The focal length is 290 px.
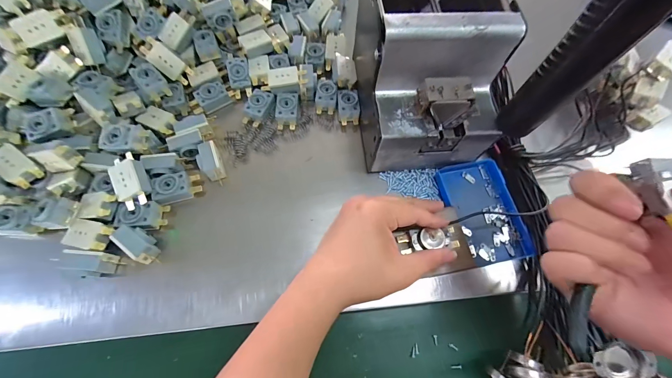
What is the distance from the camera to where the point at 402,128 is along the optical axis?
10.84 inches

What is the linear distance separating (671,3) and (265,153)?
13.13 inches

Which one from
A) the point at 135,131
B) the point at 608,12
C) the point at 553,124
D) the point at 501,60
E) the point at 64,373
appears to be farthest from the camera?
the point at 64,373

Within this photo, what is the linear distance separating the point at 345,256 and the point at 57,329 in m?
0.278

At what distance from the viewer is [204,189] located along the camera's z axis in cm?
33.2

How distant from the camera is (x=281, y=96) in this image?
0.362 meters

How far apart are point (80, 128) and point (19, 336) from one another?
0.216 meters

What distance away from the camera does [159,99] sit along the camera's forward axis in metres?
0.342

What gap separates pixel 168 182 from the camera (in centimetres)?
30.7

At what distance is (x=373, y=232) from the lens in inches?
9.33

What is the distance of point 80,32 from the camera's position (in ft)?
1.061

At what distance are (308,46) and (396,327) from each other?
36.7cm

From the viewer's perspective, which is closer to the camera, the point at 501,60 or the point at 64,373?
the point at 501,60

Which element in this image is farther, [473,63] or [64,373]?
[64,373]

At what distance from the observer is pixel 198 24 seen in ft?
1.189

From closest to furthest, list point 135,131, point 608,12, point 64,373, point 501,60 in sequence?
point 608,12, point 501,60, point 135,131, point 64,373

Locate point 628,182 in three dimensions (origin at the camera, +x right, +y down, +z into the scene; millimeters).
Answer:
(353, -8, 348)

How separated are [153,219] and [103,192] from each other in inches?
2.13

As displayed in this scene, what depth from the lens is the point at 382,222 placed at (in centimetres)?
23.9

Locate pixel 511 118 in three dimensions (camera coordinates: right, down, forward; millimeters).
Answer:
(157, -63, 257)

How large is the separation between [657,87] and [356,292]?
0.426 metres

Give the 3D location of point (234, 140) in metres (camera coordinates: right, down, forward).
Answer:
(-0.122, -0.058, 0.347)
